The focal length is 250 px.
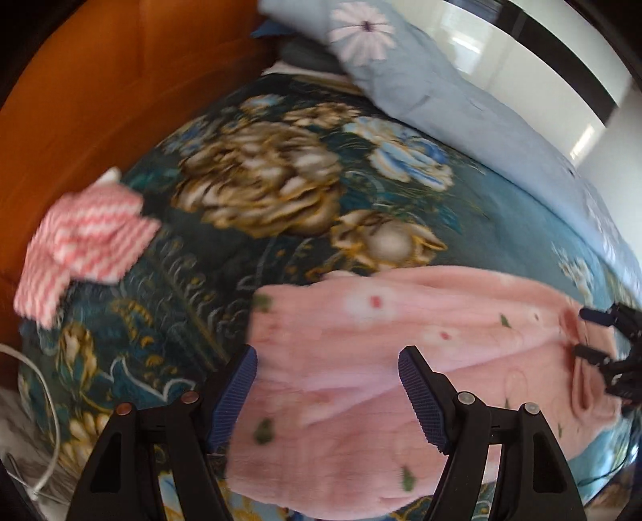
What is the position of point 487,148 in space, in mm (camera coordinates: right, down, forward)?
(335, -271, 369)

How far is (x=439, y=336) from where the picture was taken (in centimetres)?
15.8

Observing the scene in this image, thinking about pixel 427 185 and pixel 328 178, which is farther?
pixel 427 185

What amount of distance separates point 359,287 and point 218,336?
10.9 centimetres

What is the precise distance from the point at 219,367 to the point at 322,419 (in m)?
0.080

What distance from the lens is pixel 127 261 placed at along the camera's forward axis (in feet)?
0.555

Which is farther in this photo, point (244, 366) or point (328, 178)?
point (328, 178)

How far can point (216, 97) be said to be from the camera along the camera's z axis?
0.337 meters

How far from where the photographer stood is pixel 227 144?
0.275 m

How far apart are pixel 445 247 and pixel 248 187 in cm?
23.2

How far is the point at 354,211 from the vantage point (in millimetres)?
258

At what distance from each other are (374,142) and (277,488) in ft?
1.392

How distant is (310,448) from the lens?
119 millimetres

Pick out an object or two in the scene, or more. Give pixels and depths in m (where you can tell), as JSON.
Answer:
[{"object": "orange headboard", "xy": [101, 100]}, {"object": "teal floral bedspread", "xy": [261, 192], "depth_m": 0.242}]

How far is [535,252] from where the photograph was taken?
0.997 feet

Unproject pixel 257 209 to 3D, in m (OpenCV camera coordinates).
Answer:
(-0.068, -0.070, 0.230)

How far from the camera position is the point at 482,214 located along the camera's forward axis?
0.311 metres

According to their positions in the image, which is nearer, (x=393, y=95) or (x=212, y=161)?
(x=212, y=161)
